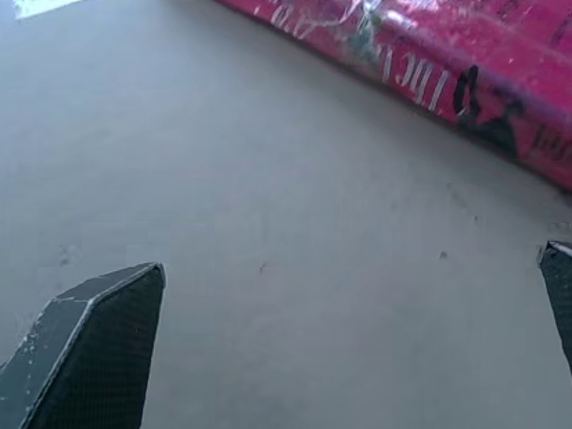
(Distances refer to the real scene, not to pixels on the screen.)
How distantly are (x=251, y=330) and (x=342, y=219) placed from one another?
0.047 m

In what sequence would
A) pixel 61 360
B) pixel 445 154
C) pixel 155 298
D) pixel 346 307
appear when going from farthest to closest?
pixel 445 154, pixel 346 307, pixel 155 298, pixel 61 360

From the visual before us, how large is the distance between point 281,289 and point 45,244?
5.9cm

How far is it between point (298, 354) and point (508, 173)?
0.108 metres

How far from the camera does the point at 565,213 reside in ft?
0.592

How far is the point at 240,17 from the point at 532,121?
11.5 cm

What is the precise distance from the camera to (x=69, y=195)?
5.67 inches

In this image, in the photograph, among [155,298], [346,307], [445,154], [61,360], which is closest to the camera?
[61,360]

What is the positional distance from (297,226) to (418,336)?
46 millimetres

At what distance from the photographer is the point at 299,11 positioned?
200 mm

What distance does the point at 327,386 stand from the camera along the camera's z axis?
0.393 ft

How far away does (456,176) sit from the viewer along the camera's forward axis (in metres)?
0.182

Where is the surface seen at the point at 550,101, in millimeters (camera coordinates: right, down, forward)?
(84, -36, 172)

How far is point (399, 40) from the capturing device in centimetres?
18.6

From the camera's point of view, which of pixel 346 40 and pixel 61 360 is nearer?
pixel 61 360

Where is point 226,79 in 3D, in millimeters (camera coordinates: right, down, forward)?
(-20, -46, 192)

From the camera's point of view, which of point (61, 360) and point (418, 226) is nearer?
point (61, 360)

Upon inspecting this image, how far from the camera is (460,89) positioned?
18.4cm

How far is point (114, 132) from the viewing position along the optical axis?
163mm

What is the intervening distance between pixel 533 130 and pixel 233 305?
0.379 feet

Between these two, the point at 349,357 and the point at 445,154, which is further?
the point at 445,154

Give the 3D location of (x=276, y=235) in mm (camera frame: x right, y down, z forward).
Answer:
(-2, 6, 150)

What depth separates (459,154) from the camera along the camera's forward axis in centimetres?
19.0
